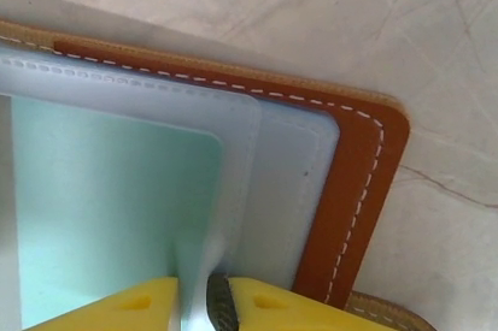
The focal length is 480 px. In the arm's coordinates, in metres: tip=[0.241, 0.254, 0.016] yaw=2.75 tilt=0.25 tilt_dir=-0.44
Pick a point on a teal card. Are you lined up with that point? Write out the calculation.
Teal card: at (116, 194)
Where the gripper would land: (202, 301)
Error right in the image ~ -0.014 m
Error up in the image ~ 0.024 m
Image right, in the arm's axes = (cos(yaw), sin(yaw)) = (cos(2.75), sin(2.75)) = (-0.924, 0.382)
Image up, in the arm's axes = (-sin(yaw), cos(yaw)) = (-0.382, -0.924)
Move = error right * image right + error up * image up = -0.014 * (-0.924, 0.382) + 0.024 * (-0.382, -0.924) = (0.004, -0.028) m
Target = tip + move = (0.241, 0.254) + (0.004, -0.028) = (0.245, 0.226) m
Length of the move = sqrt(0.004**2 + (-0.028)**2) = 0.028 m
Lined up (within 0.02 m)? 0.028 >= 0.02, so no
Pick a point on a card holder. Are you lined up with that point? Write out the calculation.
Card holder: at (345, 182)
Where the gripper would land: (202, 301)
Error right in the image ~ 0.024 m
Error up in the image ~ 0.029 m
Image right, in the arm's axes = (cos(yaw), sin(yaw)) = (cos(2.75), sin(2.75)) = (-0.924, 0.382)
Image up, in the arm's axes = (-sin(yaw), cos(yaw)) = (-0.382, -0.924)
Move = error right * image right + error up * image up = 0.024 * (-0.924, 0.382) + 0.029 * (-0.382, -0.924) = (-0.033, -0.018) m
Target = tip + move = (0.241, 0.254) + (-0.033, -0.018) = (0.208, 0.236) m
Length of the move = sqrt((-0.033)**2 + (-0.018)**2) = 0.038 m
Lined up (within 0.02 m)? 0.038 >= 0.02, so no
